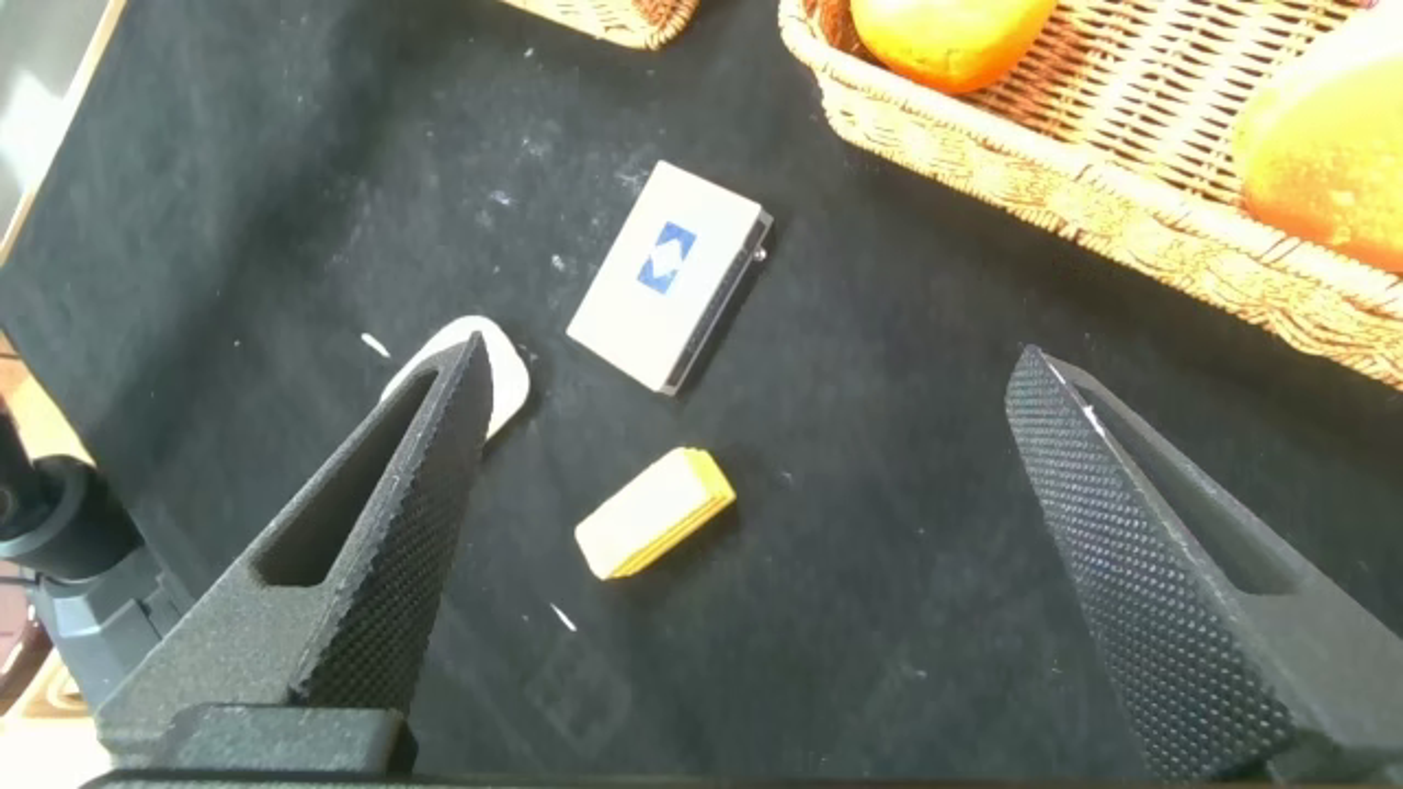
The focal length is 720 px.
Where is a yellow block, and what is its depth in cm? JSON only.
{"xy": [654, 513], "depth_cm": 30.9}
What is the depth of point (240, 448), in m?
0.477
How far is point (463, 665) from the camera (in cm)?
37.6
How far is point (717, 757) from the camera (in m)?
0.311
